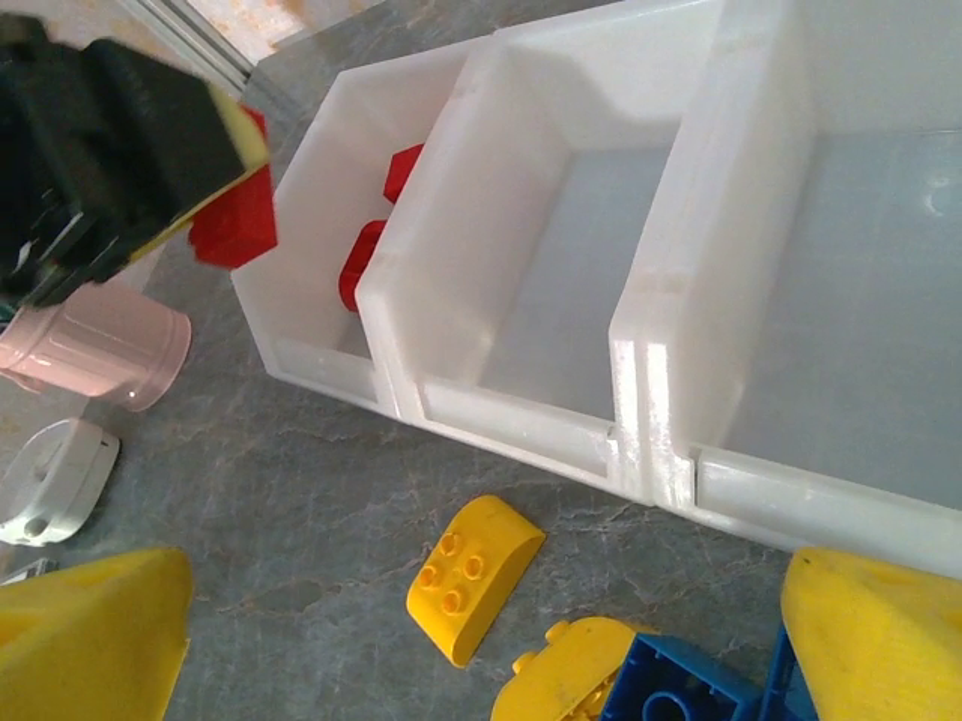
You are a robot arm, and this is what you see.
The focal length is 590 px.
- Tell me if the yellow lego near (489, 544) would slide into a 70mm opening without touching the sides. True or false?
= true
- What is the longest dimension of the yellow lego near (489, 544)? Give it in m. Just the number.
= 0.061
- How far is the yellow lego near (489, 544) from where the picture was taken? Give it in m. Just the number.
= 0.235
